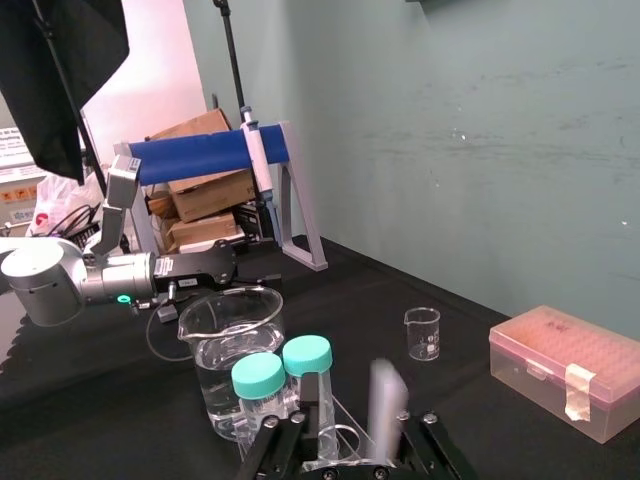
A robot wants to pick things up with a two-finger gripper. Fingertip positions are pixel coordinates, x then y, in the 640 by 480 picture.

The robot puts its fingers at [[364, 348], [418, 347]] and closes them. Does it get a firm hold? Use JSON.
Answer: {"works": false, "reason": "finger_hits_object"}

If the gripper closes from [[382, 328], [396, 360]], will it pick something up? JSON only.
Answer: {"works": false, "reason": "misses"}

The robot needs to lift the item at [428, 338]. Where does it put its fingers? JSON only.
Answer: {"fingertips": [[396, 338], [450, 338]]}

